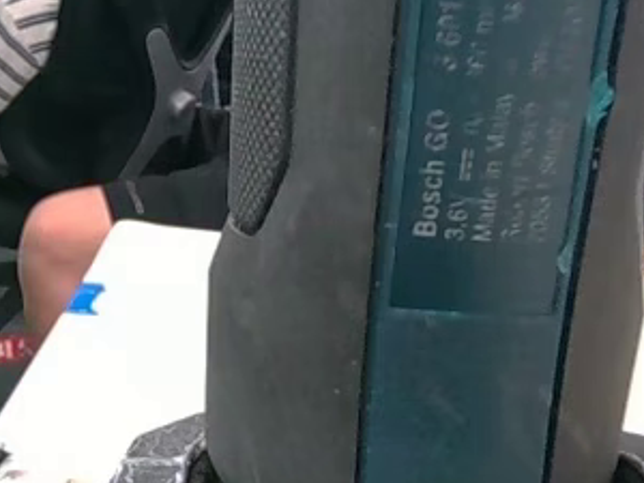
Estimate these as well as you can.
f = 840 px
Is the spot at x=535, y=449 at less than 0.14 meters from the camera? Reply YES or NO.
YES
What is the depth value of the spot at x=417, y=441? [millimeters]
63 millimeters
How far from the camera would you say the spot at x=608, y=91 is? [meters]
0.062 meters
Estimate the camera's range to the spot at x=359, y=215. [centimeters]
6.1 centimeters
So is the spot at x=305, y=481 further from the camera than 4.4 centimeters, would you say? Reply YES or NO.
YES
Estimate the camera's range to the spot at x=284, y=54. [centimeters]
6.3 centimeters
